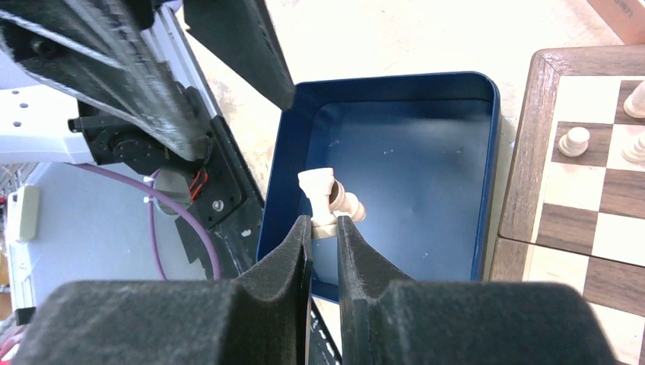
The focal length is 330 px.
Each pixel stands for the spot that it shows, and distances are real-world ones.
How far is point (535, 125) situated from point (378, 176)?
0.133 meters

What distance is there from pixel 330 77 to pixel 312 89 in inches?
2.33

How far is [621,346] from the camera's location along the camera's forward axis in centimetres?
19.7

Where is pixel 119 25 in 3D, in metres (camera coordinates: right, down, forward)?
(-0.062, -0.048, 0.097)

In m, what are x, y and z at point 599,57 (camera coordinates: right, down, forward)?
(0.186, -0.089, 0.224)

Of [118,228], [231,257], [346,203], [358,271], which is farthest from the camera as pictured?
[118,228]

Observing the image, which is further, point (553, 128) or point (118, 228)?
point (118, 228)

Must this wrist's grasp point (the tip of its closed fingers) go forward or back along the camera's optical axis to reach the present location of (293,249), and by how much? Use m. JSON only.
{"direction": "back", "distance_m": 0.050}

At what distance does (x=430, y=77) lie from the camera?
248mm

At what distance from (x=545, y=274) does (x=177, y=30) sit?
56.5cm

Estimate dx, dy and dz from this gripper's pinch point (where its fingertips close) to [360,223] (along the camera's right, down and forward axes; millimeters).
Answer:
(32, 19, 165)

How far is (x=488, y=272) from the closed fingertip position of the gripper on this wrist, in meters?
0.159

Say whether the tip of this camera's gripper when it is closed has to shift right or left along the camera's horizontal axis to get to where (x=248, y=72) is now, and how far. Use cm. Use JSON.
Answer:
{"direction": "left", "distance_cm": 3.5}

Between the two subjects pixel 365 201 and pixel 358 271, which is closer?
pixel 358 271

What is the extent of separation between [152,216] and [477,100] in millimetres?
430

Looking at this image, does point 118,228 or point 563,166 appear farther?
point 118,228

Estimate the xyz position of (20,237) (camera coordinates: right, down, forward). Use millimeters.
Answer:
(-571, 92, 606)

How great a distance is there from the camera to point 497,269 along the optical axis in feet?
0.767

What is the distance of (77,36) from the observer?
0.108m

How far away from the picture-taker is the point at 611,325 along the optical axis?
0.200m

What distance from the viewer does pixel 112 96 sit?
12.3cm

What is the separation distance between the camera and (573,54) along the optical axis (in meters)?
0.231

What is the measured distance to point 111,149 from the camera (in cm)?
31.2

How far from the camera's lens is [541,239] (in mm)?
224

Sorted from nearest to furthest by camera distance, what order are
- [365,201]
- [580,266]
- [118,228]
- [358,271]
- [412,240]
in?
[358,271], [580,266], [412,240], [365,201], [118,228]

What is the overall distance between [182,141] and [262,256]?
208 mm

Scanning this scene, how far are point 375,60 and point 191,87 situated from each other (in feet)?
0.876
